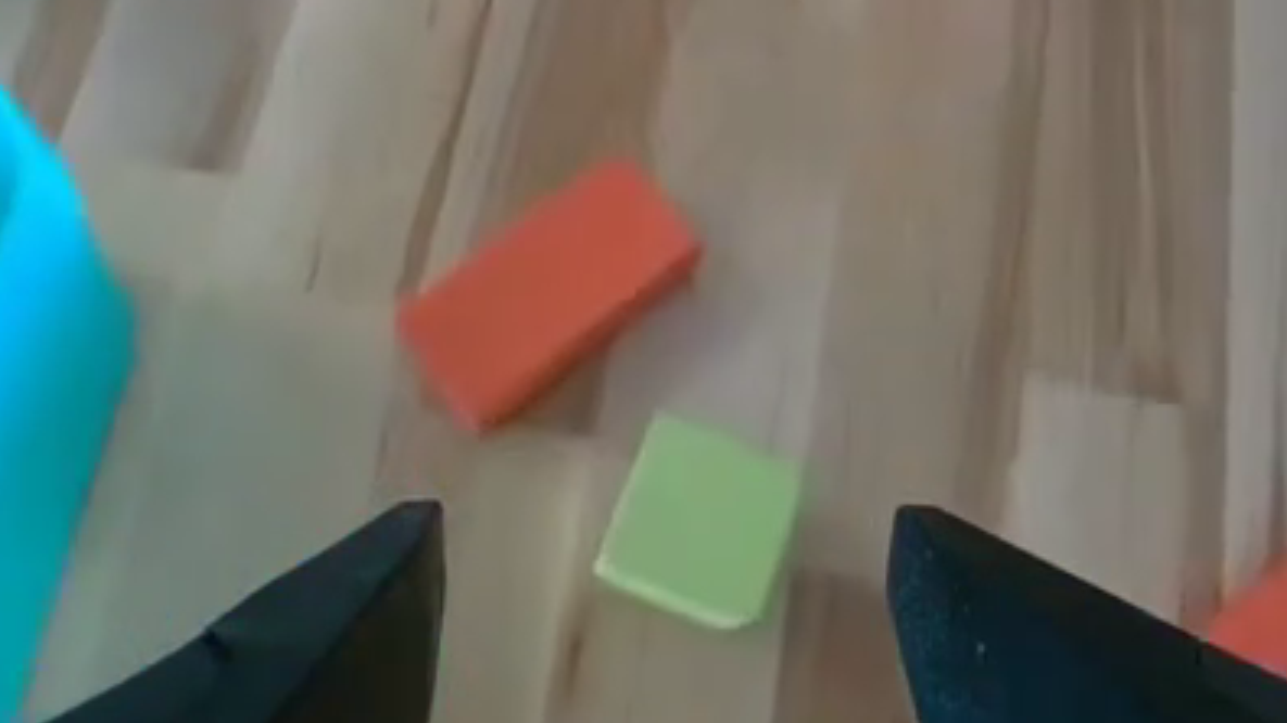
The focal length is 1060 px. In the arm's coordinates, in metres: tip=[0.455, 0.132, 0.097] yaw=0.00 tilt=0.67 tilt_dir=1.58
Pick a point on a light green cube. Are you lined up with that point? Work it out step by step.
Light green cube: at (702, 516)
Going straight down, the gripper lands at: (651, 639)
Offset right in the image ≈ 0.008 m
Offset up in the image ≈ 0.019 m
Image right, in the arm's axes = (cos(yaw), sin(yaw)) = (cos(0.00), sin(0.00)) = (1.000, 0.000)
Image up, in the arm's axes = (-sin(yaw), cos(yaw)) = (0.000, 1.000)
Move = offset right × image right + offset up × image up = 0.008 × (1.000, 0.000) + 0.019 × (0.000, 1.000) = (0.008, 0.019) m
New position = tip + move = (0.455, 0.132) + (0.008, 0.019) = (0.463, 0.151) m
Distance to move = √(0.008² + 0.019²) = 0.021 m
Lined up (within 0.02 m)? 0.021 ≥ 0.02, so no
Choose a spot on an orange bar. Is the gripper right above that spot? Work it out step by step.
Orange bar: at (578, 265)
Going straight down, the gripper lands at: (651, 639)
Offset right in the image ≈ -0.014 m
Offset up in the image ≈ 0.074 m
Image right, in the arm's axes = (cos(yaw), sin(yaw)) = (cos(0.00), sin(0.00)) = (1.000, 0.000)
Image up, in the arm's axes = (-sin(yaw), cos(yaw)) = (0.000, 1.000)
Move = offset right × image right + offset up × image up = -0.014 × (1.000, 0.000) + 0.074 × (0.000, 1.000) = (-0.014, 0.074) m
New position = tip + move = (0.455, 0.132) + (-0.014, 0.074) = (0.441, 0.206) m
Distance to move = √((-0.014)² + 0.074²) = 0.075 m
Lined up (within 0.02 m)? 0.075 ≥ 0.02, so no
